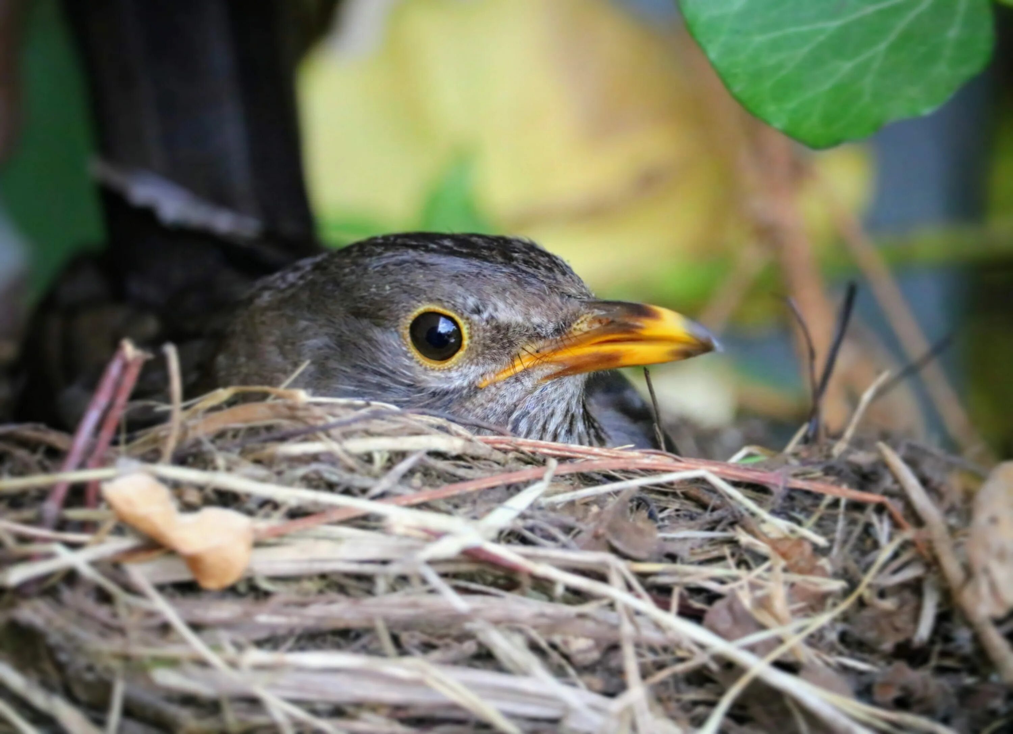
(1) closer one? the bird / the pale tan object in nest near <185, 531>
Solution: pale tan object in nest
